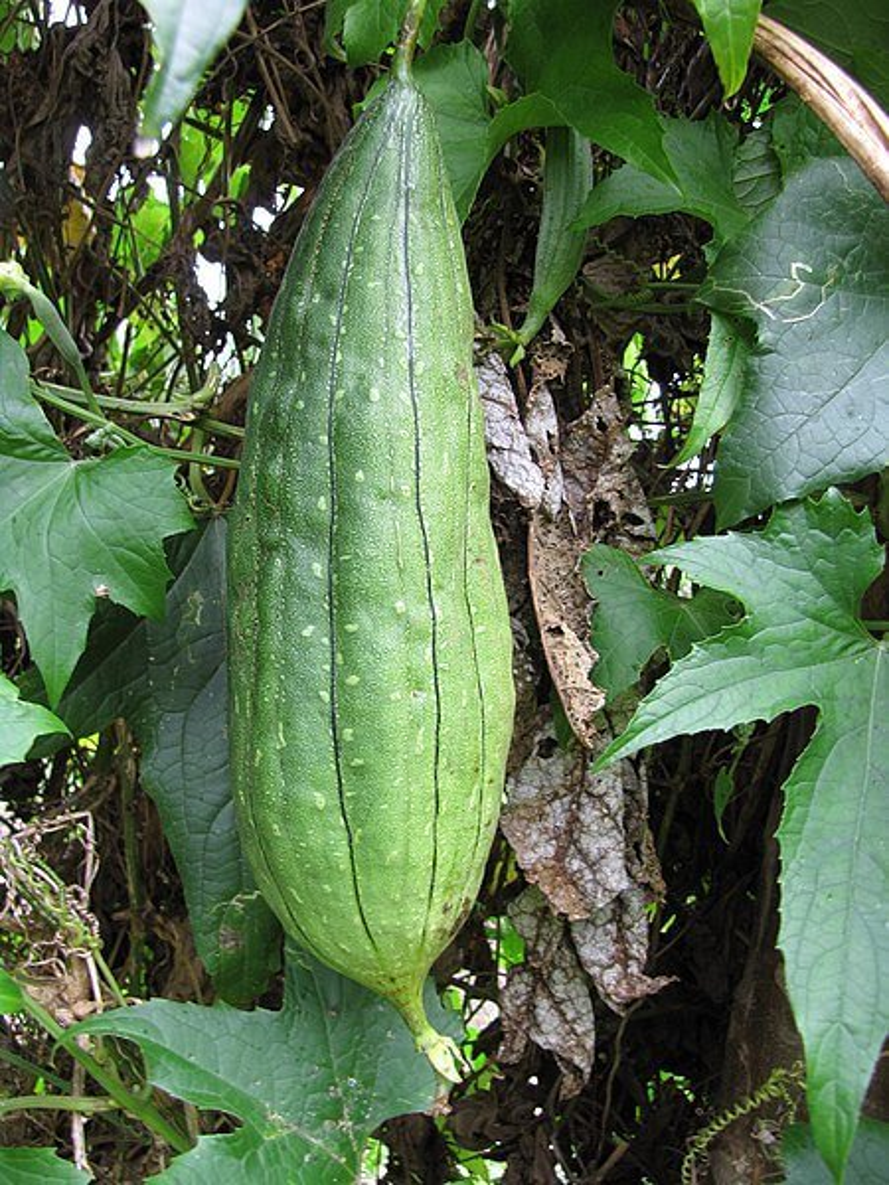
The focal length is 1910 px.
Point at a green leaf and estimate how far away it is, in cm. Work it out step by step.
Pixel: (186, 753)
Edges: (170, 548), (238, 1002)
Size in the image = √((238 - 170)² + (1002 - 548)²) = 459 px
Physical size ≈ 15.4 cm
Distance from the camera = focal length · physical size / size in the image = 1910 · 15.4 / 459 = 64.1 cm
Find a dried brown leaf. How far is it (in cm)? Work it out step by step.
Pixel: (567, 542)
Edges: (579, 739), (607, 388)
Size in the image = √((607 - 579)² + (739 - 388)²) = 352 px
Physical size ≈ 11.9 cm
Distance from the camera = focal length · physical size / size in the image = 1910 · 11.9 / 352 = 64.6 cm
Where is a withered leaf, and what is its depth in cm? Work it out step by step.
Pixel: (548, 996)
Edges: (528, 889), (565, 1095)
Size in the image = √((565 - 528)² + (1095 - 889)²) = 209 px
Physical size ≈ 7.0 cm
Distance from the camera = focal length · physical size / size in the image = 1910 · 7.0 / 209 = 64.0 cm
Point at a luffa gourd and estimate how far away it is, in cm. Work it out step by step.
Pixel: (372, 581)
Edges: (404, 68), (435, 1063)
Size in the image = √((435 - 404)² + (1063 - 68)²) = 995 px
Physical size ≈ 28.7 cm
Distance from the camera = focal length · physical size / size in the image = 1910 · 28.7 / 995 = 55.1 cm
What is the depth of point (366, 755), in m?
0.542
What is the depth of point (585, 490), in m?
0.645
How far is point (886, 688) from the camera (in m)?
0.554
